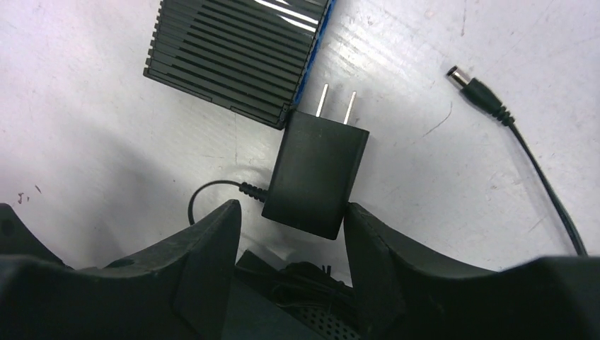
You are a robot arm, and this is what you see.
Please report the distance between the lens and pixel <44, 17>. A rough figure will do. roughly 16 cm
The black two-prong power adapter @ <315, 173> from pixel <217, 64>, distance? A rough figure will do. roughly 6 cm
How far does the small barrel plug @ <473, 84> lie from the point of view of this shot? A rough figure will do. roughly 13 cm
